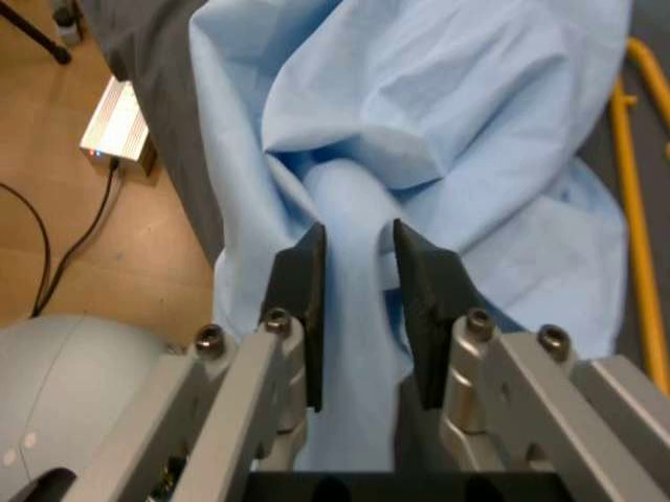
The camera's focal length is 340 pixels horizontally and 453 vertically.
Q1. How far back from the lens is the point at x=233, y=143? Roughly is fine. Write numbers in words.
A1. one hundred sixty-five millimetres

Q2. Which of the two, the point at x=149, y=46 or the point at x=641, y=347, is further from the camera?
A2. the point at x=149, y=46

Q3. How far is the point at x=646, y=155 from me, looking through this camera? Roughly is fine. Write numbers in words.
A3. three hundred four millimetres

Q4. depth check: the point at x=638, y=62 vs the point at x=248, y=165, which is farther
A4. the point at x=638, y=62

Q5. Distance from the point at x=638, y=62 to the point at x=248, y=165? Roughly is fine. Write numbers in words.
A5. three hundred eighty-eight millimetres

